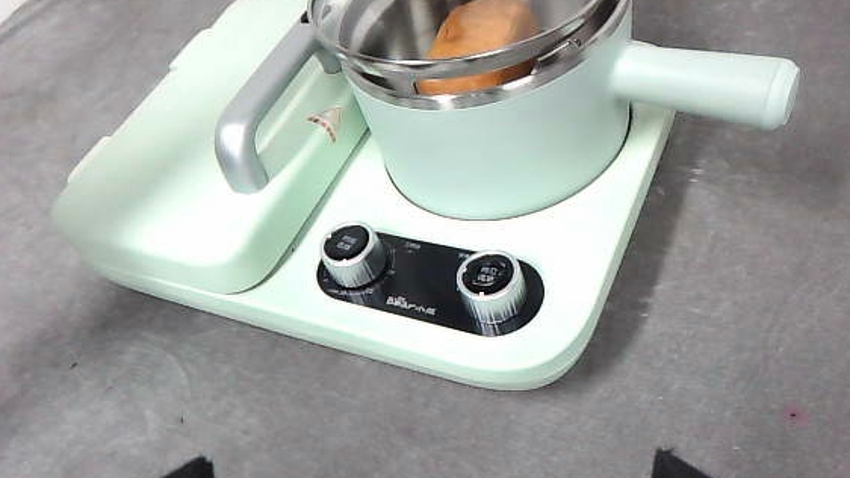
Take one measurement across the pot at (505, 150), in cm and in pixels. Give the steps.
Real span ≈ 28.5 cm
Opposite edges: (245, 86), (797, 86)
Span in pixels = 797 - 245 = 552 px
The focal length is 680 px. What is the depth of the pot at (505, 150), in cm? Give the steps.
Depth = focal length × real span / span in pixels = 680 × 28.5 / 552 = 35.1 cm
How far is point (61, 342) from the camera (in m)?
0.491
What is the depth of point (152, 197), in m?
0.420
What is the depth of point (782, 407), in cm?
34.5
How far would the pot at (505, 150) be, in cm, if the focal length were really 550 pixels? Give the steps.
Depth = focal length × real span / span in pixels = 550 × 28.5 / 552 = 28.4 cm
